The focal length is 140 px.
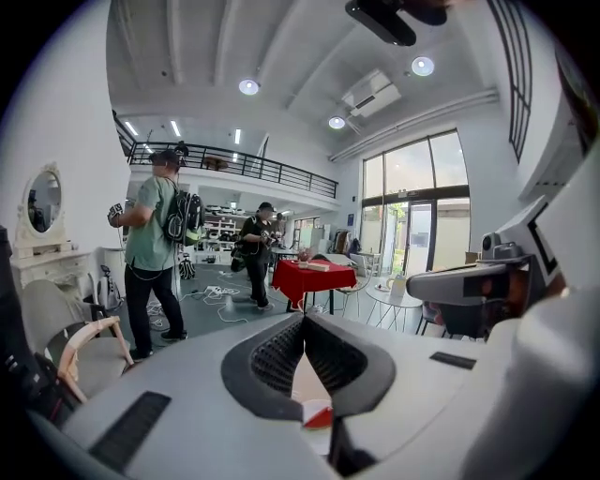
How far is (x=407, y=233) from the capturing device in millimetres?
3388

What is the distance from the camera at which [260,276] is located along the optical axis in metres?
1.918

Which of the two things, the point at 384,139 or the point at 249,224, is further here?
the point at 384,139

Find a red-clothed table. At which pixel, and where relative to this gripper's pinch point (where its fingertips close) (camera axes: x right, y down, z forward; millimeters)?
(315, 274), offset (122, 276, 1245)

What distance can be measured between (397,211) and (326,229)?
2.606 m

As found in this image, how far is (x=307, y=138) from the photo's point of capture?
16.113ft

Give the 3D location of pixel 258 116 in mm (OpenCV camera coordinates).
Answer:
(-1604, -4538, 4031)

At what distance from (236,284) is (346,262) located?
3.073m

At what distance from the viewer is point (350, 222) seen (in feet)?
15.995

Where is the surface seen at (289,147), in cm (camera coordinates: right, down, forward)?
(-49.1, -351.7, 473.2)

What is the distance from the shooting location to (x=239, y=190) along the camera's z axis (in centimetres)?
387.7

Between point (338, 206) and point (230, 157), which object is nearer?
point (230, 157)

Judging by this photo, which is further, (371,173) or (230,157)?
(371,173)

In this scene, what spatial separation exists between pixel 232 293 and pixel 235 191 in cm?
315.1

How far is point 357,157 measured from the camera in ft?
15.536

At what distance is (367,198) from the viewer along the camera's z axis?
457.9 cm

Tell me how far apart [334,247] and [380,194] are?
7.850 feet

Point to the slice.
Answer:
[319, 414]

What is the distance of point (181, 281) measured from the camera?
2.185 m
